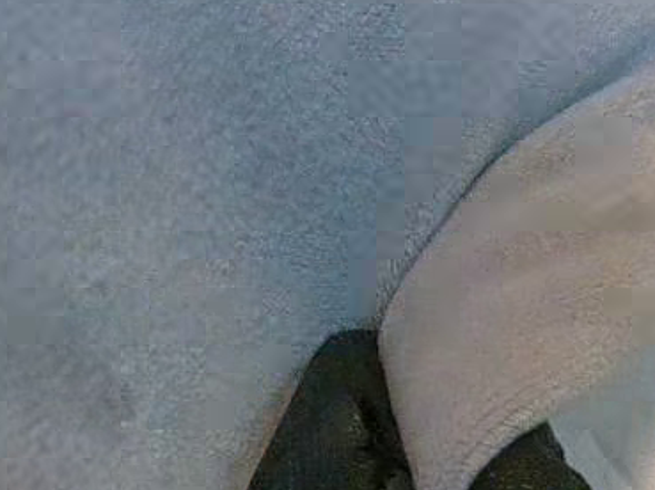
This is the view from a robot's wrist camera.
How far back from the lens is pixel 288,77?
8.7 centimeters.

the depth at pixel 121,288?
7.8 centimeters.

Pixel 496,205 — depth?
9.3 centimeters.

Where along the depth axis is pixel 134,171, counting from the camera?
7.7 centimeters.

the camera and pixel 205,315 more than 4 centimeters apart? (Y/N)
Y.

